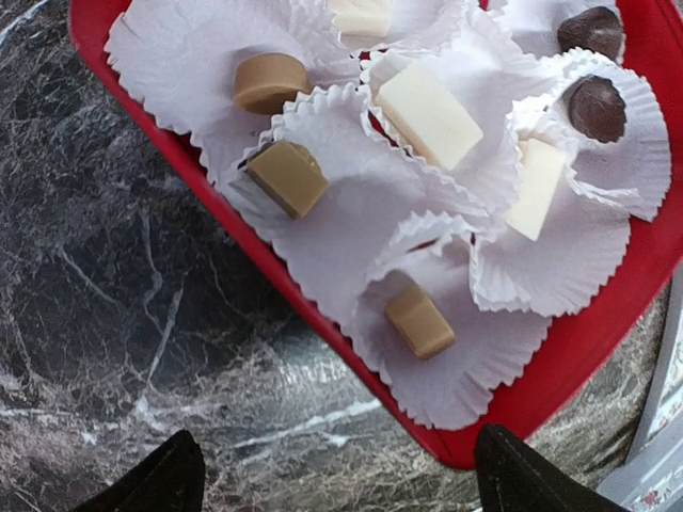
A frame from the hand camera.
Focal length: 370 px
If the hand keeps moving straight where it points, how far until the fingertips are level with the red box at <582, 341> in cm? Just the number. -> 2.2
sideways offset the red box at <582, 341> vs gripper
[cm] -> right: 8.4
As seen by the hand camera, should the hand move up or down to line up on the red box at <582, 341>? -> up
